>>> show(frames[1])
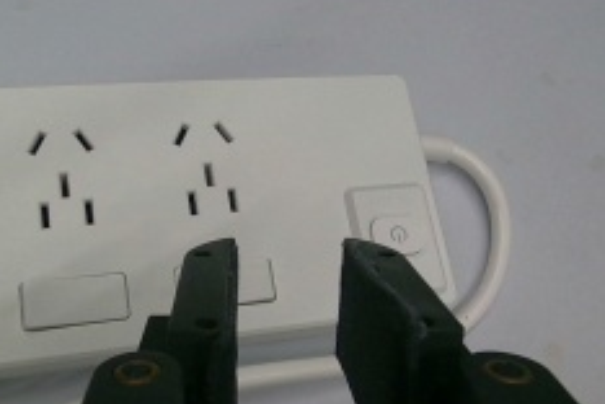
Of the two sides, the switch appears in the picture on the left.
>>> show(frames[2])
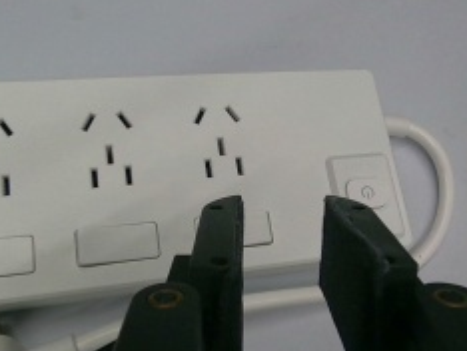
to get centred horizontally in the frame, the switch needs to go right.
